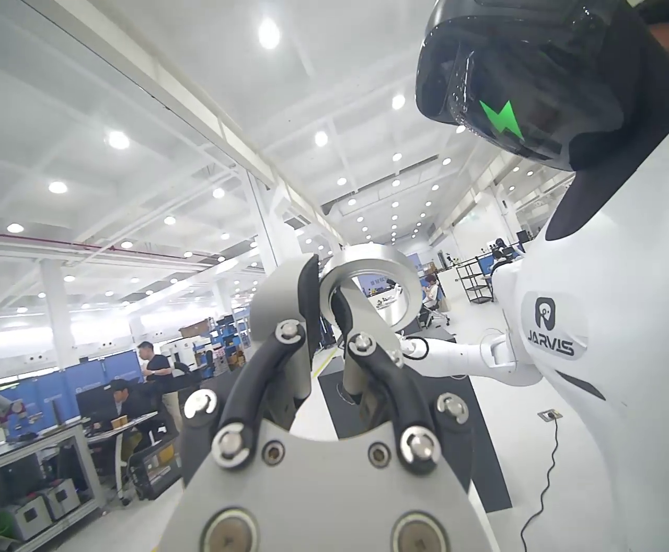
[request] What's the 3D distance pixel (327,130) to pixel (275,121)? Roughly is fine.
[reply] 1.0 metres
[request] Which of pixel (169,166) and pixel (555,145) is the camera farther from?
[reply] Pixel (169,166)
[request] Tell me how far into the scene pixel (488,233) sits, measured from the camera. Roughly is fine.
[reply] 6.8 metres
